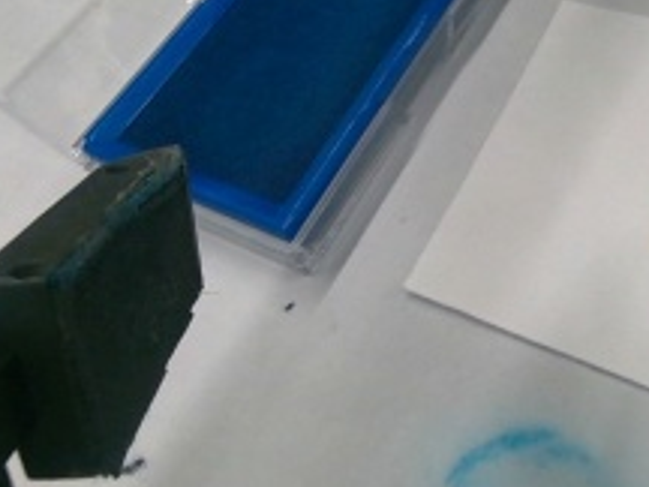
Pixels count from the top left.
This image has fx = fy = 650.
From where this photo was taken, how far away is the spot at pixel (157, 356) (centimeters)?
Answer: 9.3 centimeters
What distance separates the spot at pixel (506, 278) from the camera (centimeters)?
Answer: 15.6 centimeters
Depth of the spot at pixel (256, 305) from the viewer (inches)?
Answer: 7.0 inches
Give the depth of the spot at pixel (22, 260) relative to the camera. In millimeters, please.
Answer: 75 millimeters
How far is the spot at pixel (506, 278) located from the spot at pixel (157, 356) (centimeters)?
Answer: 9.2 centimeters
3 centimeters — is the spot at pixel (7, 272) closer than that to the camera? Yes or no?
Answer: No
